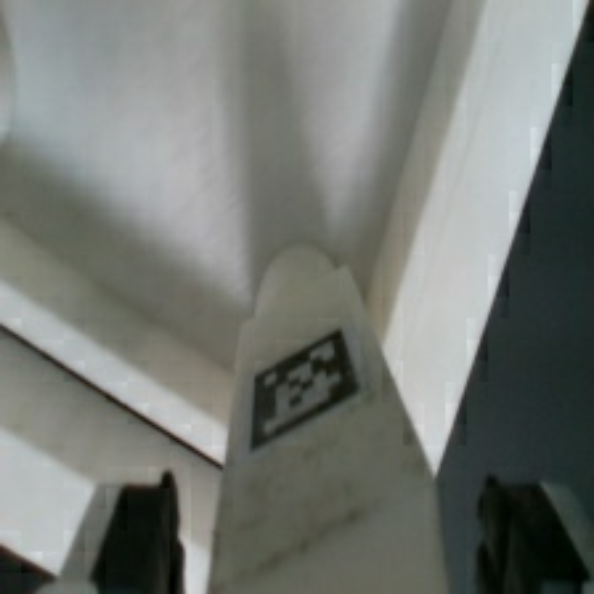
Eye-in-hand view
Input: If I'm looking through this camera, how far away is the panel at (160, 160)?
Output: 13.1 centimetres
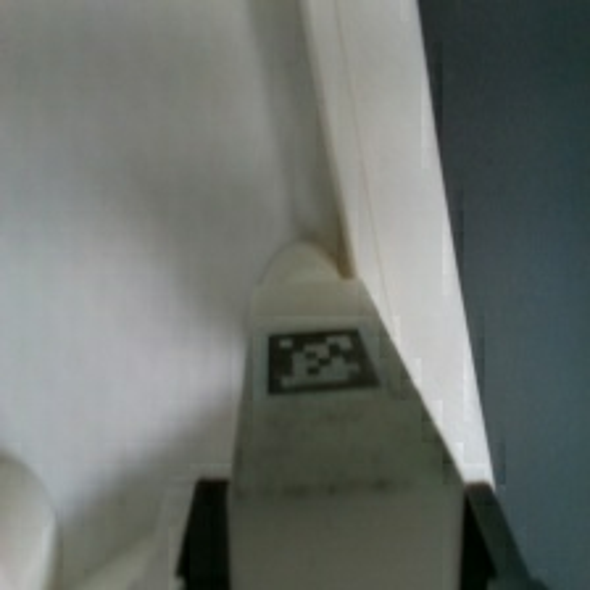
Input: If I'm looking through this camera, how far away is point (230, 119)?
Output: 13.3 centimetres
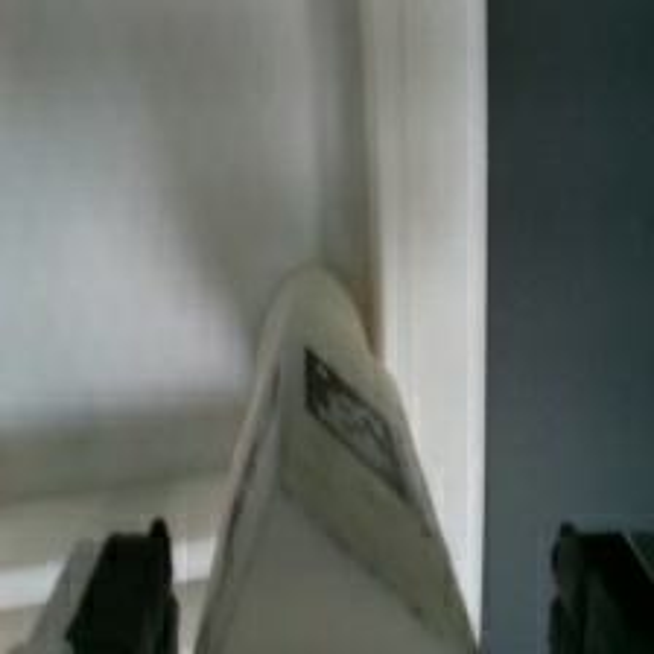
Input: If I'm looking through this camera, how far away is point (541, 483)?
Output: 16.2 centimetres
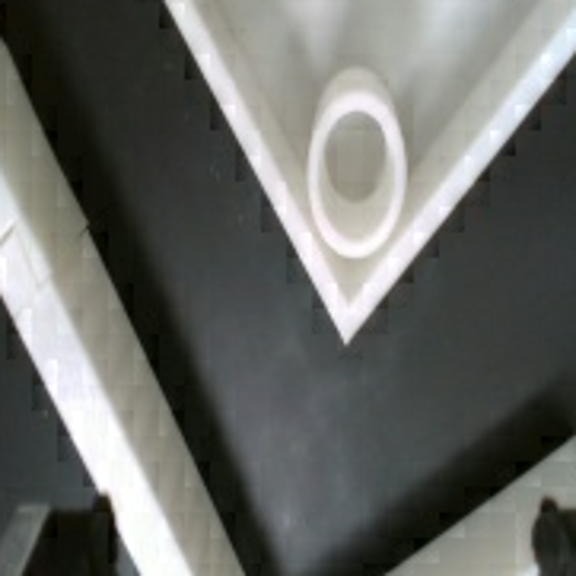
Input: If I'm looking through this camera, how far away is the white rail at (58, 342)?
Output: 19.3 centimetres
